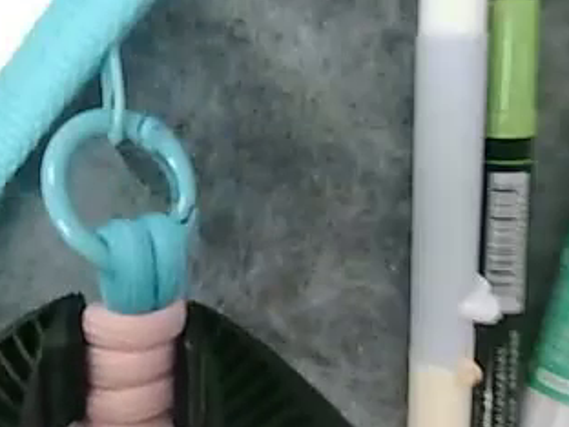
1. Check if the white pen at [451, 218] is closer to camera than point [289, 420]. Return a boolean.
False
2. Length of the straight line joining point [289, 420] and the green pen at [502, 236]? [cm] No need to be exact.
9 cm.
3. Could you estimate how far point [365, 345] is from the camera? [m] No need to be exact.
0.18 m.
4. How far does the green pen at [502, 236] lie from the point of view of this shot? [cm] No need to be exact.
17 cm.
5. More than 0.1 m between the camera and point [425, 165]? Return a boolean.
True
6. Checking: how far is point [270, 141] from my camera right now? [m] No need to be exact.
0.17 m.
